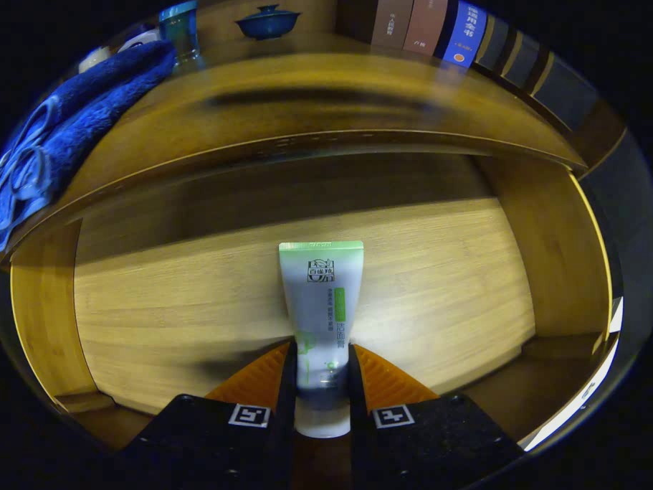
Determine whether pixel column 266, row 298 is located at a distance greater than 7 centimetres from the camera. (yes/no) Yes
Determine whether pixel column 274, row 246 is located at a distance greater than 29 centimetres from the camera. (yes/no) No
Determine whether pixel column 425, row 378 is located at a distance greater than 6.4 centimetres from the camera. (yes/no) Yes
Determine whether pixel column 196, row 217 is located at a distance greater than 30 centimetres from the camera. (yes/no) No
